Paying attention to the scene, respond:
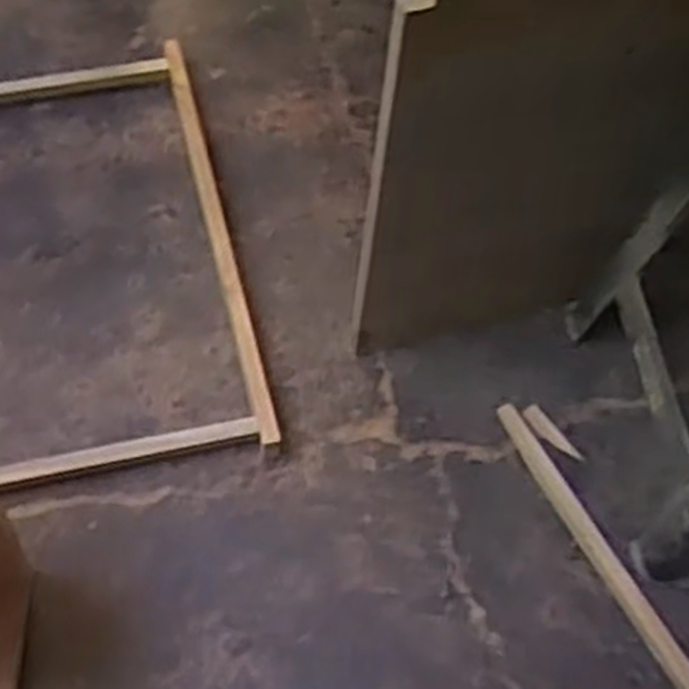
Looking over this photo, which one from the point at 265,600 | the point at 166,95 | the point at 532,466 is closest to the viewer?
the point at 265,600

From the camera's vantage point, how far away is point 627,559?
1.158 metres

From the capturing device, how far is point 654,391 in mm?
1091

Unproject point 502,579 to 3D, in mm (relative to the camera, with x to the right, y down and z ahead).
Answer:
(165, 245, 1140)

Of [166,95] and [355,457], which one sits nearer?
[355,457]

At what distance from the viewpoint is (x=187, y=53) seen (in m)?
1.484

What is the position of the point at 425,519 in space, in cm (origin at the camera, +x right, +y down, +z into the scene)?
(8.5, 18.6, 115.1)

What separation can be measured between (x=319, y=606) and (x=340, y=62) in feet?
2.662

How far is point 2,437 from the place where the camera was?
115.2cm

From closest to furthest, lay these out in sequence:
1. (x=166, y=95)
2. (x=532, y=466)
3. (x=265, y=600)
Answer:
(x=265, y=600)
(x=532, y=466)
(x=166, y=95)

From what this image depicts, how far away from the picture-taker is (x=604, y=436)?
1.228 meters

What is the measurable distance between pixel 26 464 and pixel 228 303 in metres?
0.302

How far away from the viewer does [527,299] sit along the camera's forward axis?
4.171ft

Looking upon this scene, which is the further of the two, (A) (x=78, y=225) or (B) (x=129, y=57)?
(B) (x=129, y=57)

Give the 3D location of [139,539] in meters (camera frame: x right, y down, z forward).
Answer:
(-0.214, 0.201, 1.099)

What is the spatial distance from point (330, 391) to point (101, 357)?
0.269m

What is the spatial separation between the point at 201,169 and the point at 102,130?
154 millimetres

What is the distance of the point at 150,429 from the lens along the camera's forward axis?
1.157m

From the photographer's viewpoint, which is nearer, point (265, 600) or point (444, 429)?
point (265, 600)

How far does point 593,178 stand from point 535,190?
0.215 feet

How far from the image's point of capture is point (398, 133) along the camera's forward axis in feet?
3.188

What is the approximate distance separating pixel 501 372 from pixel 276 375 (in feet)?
0.864

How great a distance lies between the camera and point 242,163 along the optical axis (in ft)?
4.601
